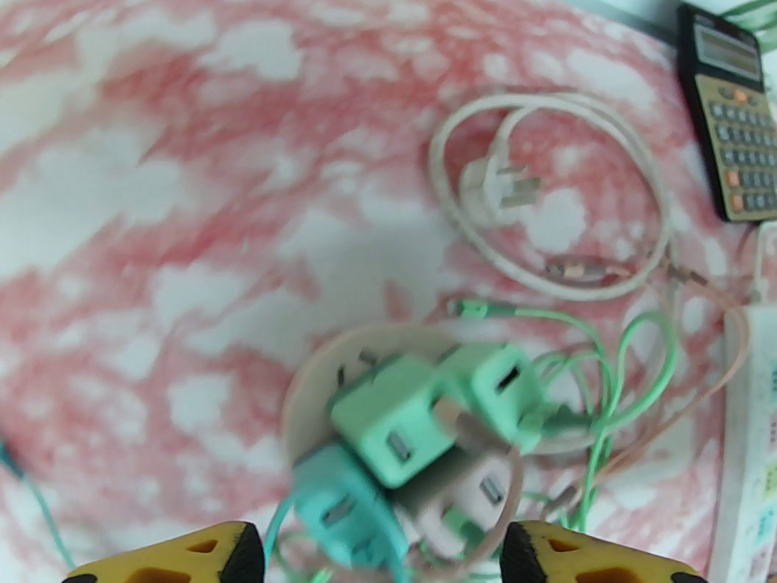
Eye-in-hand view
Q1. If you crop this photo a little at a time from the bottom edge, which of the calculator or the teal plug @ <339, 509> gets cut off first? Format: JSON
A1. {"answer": "the teal plug"}

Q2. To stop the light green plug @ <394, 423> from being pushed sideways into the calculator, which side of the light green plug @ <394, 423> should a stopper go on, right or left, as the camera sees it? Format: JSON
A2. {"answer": "right"}

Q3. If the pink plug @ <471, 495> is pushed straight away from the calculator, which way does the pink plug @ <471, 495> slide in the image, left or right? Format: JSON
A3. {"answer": "left"}

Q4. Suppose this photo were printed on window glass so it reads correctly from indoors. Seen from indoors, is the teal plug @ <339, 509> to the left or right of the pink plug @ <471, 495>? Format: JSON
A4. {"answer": "left"}

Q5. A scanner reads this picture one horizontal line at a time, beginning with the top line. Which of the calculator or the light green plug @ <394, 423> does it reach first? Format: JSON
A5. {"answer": "the calculator"}

